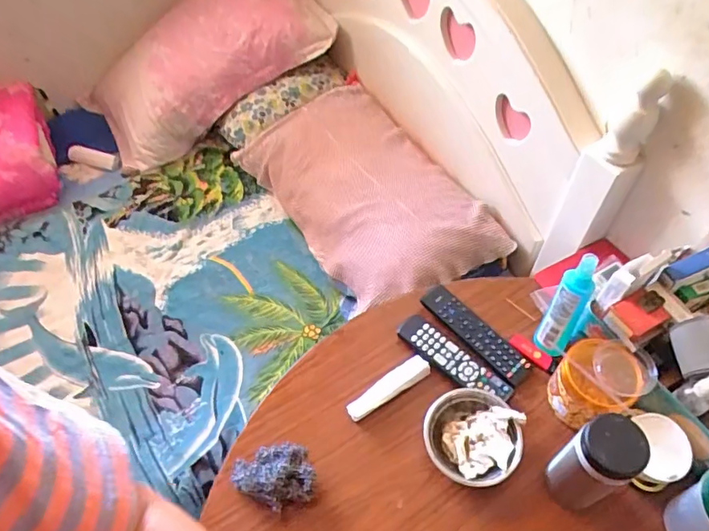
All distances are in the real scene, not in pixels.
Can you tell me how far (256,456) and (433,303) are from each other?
32.9cm

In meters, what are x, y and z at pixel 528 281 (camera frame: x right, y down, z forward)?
(0.283, 0.027, 0.802)

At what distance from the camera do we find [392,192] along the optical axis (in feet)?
3.386

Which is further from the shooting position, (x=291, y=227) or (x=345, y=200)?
(x=291, y=227)

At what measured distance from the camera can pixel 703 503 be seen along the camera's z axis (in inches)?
20.40

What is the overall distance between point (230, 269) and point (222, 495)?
592 millimetres

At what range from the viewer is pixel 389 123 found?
111.6 cm

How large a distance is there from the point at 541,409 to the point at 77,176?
49.00 inches

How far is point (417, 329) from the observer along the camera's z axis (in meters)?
0.749

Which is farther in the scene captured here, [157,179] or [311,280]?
[157,179]

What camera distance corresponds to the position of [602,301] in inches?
26.56

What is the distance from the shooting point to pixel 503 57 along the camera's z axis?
2.627ft

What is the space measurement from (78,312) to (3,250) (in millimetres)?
249

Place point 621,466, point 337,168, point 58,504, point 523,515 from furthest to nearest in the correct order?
point 337,168 → point 523,515 → point 621,466 → point 58,504

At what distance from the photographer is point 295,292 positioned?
44.66 inches

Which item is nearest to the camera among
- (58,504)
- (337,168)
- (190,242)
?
(58,504)

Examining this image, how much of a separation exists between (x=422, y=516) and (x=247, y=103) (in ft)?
3.244

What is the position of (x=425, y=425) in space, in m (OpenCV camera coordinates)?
(0.095, 0.212, 0.661)

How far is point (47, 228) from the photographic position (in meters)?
1.211

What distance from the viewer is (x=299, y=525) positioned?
630 millimetres

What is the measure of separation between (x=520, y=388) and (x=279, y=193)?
74.5cm

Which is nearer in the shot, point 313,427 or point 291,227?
point 313,427

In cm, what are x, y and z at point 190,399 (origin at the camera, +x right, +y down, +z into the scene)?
(-31.9, 26.1, 100.4)
